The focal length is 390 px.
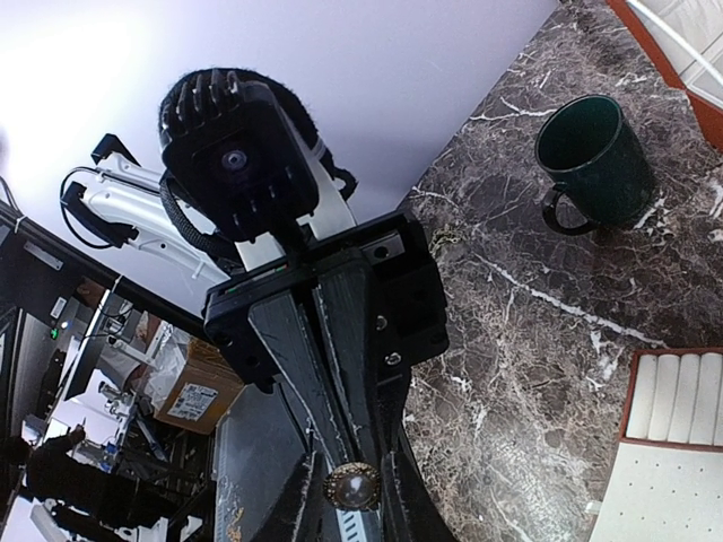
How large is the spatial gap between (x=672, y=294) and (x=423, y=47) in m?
0.574

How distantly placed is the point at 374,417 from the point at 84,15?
29.89 inches

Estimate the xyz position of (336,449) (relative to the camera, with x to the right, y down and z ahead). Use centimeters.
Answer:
(-0.4, 5.2, 10.5)

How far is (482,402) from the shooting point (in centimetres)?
32.5

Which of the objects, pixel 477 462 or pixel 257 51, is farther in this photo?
pixel 257 51

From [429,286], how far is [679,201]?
0.260 metres

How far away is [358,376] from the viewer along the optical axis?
11.7 cm

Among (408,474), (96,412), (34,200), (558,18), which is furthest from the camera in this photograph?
(96,412)

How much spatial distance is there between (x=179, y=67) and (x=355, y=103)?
0.313 m

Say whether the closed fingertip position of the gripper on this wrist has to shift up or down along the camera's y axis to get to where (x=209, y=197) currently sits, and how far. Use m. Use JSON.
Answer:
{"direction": "up", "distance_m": 0.074}

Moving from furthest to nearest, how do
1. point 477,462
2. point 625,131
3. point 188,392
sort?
point 188,392 > point 477,462 > point 625,131

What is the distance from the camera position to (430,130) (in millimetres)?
671

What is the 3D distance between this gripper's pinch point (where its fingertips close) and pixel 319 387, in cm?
3.1

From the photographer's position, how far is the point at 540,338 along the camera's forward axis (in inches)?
12.09

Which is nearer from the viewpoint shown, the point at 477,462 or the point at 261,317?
the point at 261,317

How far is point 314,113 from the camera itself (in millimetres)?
628

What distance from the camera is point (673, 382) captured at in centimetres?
17.6

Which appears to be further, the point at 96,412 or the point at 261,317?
the point at 96,412

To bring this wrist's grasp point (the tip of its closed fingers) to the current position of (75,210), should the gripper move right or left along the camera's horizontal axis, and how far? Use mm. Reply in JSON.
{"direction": "left", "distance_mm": 281}

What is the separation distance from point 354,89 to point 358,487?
0.652 metres

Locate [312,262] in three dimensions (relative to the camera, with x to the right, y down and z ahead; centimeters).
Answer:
(-1.5, -0.4, 14.8)

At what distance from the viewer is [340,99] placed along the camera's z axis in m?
0.625

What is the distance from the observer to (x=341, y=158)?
67.3 centimetres

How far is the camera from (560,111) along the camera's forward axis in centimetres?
29.4

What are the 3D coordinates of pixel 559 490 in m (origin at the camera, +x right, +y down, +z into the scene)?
(0.150, 0.157, 0.220)

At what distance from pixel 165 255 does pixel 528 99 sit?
54.5 cm

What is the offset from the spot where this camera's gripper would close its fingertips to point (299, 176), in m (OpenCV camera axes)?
(-0.016, -0.081, 0.020)
